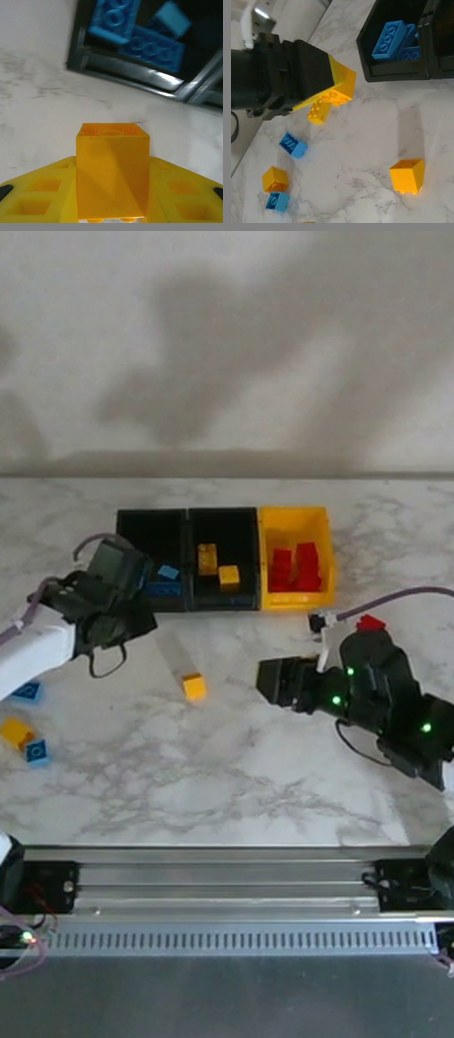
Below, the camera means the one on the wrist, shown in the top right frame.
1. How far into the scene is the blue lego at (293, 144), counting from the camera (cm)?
45.7 cm
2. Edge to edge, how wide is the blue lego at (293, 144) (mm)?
31 mm
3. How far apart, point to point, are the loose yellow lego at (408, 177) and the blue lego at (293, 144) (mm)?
265 mm
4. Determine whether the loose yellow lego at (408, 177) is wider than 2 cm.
Yep
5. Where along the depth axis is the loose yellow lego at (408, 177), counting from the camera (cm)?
27.7 cm
